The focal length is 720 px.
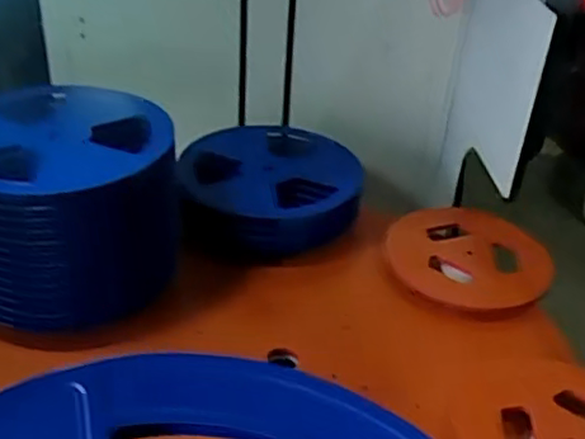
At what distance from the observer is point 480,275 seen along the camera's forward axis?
3.679 ft

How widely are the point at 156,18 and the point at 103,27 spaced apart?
4.41 inches

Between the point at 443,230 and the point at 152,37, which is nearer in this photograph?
the point at 443,230

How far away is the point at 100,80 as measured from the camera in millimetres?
1578

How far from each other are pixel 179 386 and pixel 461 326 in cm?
80.1

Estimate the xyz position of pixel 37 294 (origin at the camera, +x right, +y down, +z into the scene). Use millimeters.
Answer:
(-326, 96, 918)

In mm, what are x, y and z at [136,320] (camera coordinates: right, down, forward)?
(-223, 144, 1028)

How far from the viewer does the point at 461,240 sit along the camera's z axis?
46.39 inches

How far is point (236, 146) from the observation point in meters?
1.198

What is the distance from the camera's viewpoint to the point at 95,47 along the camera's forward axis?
143.6 cm

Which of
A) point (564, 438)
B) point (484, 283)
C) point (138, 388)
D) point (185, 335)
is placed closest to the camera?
point (138, 388)

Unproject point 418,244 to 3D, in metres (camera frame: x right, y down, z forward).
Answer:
(0.201, 0.040, 1.157)

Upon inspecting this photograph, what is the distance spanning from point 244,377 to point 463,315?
80.7 cm

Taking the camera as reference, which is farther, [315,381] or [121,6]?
[121,6]

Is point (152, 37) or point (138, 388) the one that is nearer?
point (138, 388)

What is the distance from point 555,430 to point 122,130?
0.683 metres

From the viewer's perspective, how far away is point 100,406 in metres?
0.296

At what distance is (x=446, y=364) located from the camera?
983 millimetres

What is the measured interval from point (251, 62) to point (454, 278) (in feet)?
2.021

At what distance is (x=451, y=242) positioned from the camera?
1168mm

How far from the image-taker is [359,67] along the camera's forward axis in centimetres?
139.1

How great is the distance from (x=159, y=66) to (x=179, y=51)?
65 millimetres

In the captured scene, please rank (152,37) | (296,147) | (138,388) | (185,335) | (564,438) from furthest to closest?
(152,37) → (296,147) → (185,335) → (564,438) → (138,388)
